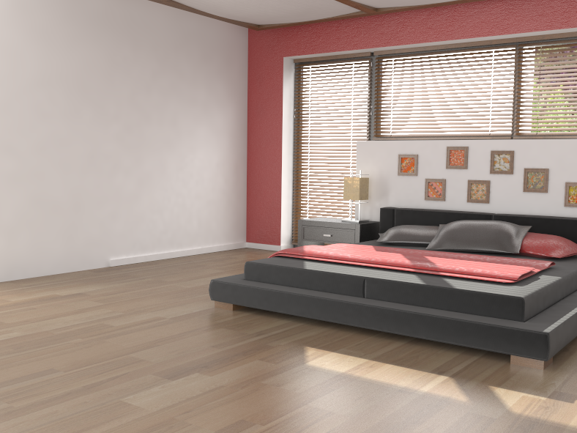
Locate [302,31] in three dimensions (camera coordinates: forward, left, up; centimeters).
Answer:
(684, -14, 194)

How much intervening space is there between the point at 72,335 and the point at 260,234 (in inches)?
153

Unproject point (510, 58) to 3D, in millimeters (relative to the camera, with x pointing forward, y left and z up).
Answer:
(5719, -1969, 1394)

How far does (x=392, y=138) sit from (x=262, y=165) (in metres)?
1.56

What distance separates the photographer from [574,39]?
5436 millimetres

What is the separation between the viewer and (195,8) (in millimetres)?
6051

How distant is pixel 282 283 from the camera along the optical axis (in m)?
4.13

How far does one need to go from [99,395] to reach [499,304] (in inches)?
77.6

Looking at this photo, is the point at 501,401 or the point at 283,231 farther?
the point at 283,231

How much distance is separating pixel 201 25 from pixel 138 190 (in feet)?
6.12

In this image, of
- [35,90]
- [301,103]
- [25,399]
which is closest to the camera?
[25,399]

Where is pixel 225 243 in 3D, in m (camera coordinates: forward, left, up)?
(7.18, 0.70, -0.30)

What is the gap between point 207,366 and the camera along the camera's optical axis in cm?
305

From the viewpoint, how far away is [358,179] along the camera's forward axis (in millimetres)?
6064

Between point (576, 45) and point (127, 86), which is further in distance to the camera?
point (127, 86)

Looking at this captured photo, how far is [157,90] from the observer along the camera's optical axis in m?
6.28

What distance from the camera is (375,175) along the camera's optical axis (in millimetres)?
6294

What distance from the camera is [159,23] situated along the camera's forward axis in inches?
246

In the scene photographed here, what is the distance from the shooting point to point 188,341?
3.48 m

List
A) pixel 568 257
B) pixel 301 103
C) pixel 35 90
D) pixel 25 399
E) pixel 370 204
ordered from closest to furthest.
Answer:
pixel 25 399, pixel 568 257, pixel 35 90, pixel 370 204, pixel 301 103

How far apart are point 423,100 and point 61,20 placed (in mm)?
3341

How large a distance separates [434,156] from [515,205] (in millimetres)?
866

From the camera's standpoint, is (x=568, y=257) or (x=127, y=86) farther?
(x=127, y=86)
